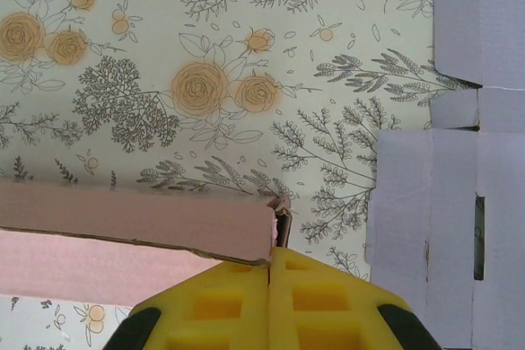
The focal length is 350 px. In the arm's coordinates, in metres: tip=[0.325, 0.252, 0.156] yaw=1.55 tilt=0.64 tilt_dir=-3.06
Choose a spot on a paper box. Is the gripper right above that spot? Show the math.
Paper box: at (443, 174)
Spot straight below the gripper: (282, 229)
Gap right in the picture ≈ 0.099 m
Gap up in the picture ≈ 0.032 m
Picture right, in the arm's axes = (cos(yaw), sin(yaw)) = (cos(1.55), sin(1.55)) = (0.021, 1.000)
Picture up, in the arm's axes = (-sin(yaw), cos(yaw)) = (-1.000, 0.021)
Move = gap right × picture right + gap up × picture up = 0.099 × (0.021, 1.000) + 0.032 × (-1.000, 0.021) = (-0.030, 0.100) m
Goal = tip + move = (0.325, 0.252) + (-0.030, 0.100) = (0.295, 0.352) m
Distance to move = √((-0.030)² + 0.100²) = 0.104 m
Lined up (within 0.02 m)? 0.104 ≥ 0.02, so no
